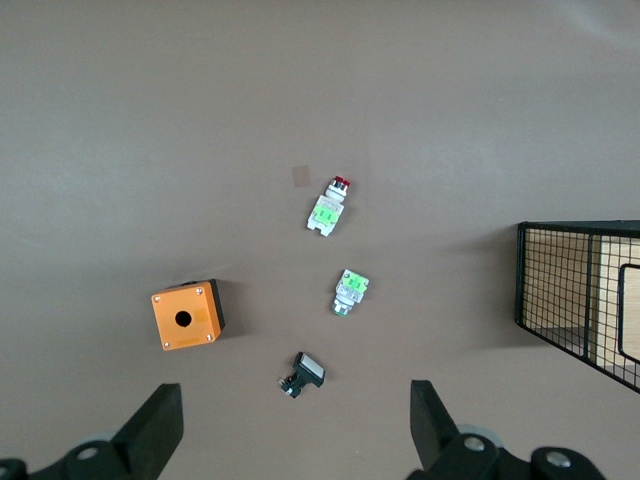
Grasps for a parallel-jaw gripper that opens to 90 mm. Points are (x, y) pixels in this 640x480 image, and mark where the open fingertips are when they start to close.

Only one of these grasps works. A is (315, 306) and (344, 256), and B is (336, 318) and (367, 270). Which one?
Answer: B

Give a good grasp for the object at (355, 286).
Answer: [[329, 284], [364, 300]]

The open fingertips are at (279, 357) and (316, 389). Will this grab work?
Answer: Yes

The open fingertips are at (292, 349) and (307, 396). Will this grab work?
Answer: Yes

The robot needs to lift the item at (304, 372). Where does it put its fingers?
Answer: [[282, 354], [330, 387]]

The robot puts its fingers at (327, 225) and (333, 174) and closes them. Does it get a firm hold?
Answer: No

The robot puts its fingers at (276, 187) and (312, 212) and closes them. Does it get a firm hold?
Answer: No

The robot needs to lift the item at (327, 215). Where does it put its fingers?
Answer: [[312, 196], [347, 214]]

